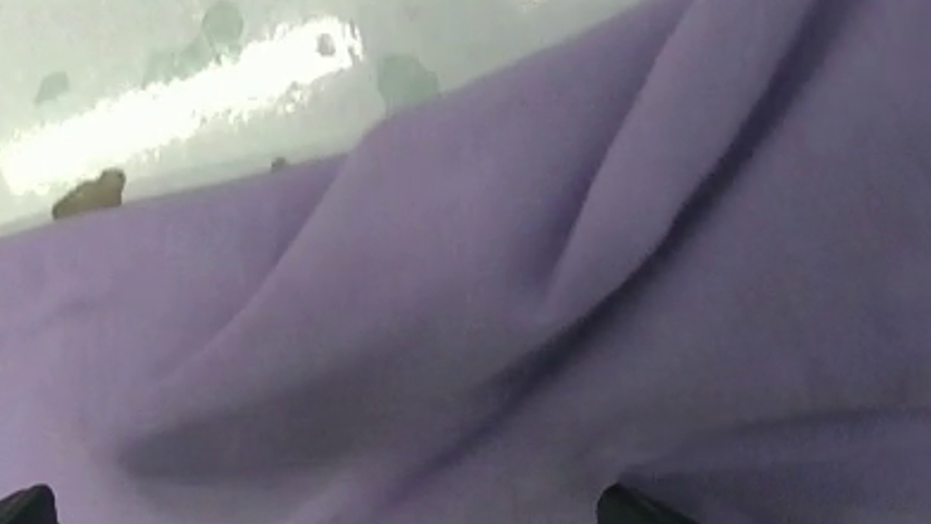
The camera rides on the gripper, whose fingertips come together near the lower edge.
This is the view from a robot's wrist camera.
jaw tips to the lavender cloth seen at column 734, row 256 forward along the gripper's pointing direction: 0.015 m
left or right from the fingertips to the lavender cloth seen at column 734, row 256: Right
